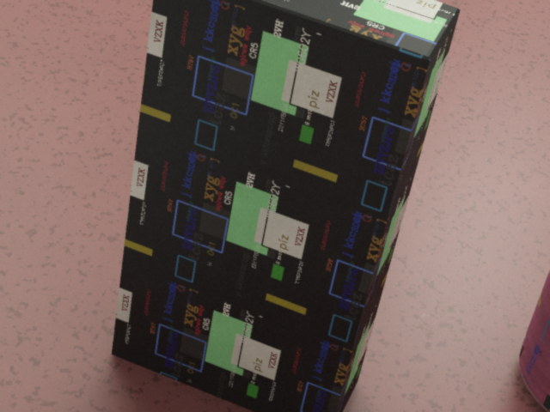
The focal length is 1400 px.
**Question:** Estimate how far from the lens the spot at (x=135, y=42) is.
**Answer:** That's 76.3 cm.

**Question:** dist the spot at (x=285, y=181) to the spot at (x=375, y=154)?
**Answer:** Just about 3.8 cm.

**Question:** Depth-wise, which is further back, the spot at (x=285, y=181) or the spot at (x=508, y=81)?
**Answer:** the spot at (x=508, y=81)

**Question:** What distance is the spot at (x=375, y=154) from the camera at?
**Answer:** Roughly 47.3 cm.

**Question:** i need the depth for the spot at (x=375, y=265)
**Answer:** The spot at (x=375, y=265) sits about 50.2 cm away.

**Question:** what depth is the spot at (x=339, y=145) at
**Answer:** 47.6 cm from the camera.

